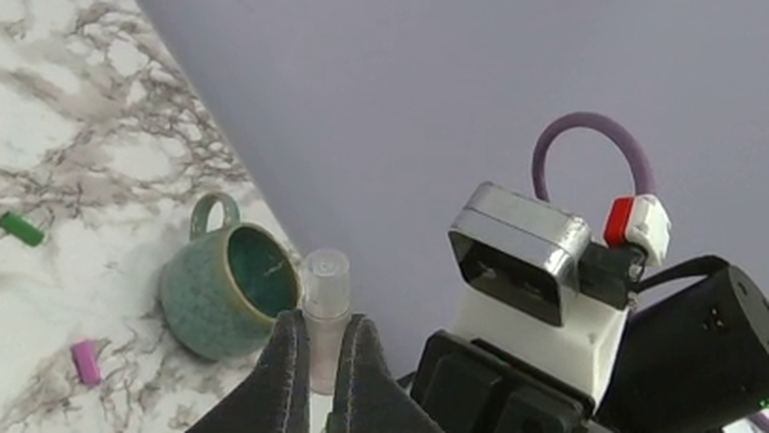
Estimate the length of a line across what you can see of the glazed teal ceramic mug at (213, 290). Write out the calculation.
Actual size ≈ 11.7 cm
Endpoints: (172, 334), (268, 232)
Apparent size = √((268 - 172)² + (334 - 232)²) = 140 px
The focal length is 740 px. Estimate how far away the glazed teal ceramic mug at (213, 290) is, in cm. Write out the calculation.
Distance = focal length × actual size / apparent size = 740 × 11.7 / 140 = 61.8 cm
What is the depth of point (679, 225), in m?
0.752
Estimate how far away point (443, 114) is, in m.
0.794
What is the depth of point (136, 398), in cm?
55.8
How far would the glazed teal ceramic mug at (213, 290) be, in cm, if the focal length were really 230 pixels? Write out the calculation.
Distance = focal length × actual size / apparent size = 230 × 11.7 / 140 = 19.2 cm
